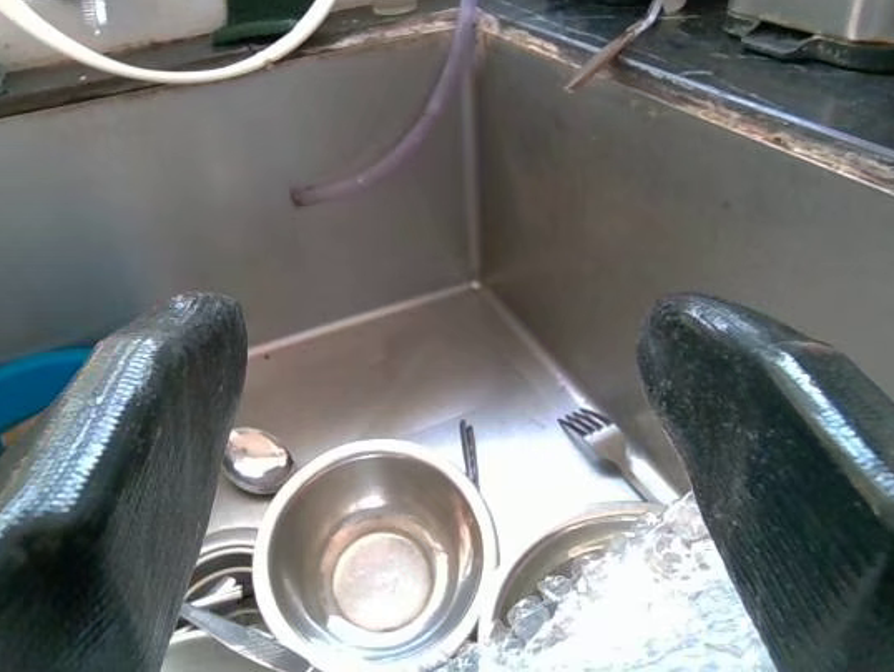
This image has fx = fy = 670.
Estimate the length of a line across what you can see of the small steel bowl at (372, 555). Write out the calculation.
Real size ≈ 12.5 cm
Endpoints: (255, 555), (496, 555)
Apparent size = 496 - 255 = 241 px
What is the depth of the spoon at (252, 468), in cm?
43.9
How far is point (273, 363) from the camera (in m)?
0.53
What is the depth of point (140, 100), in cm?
41.8
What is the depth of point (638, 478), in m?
0.40
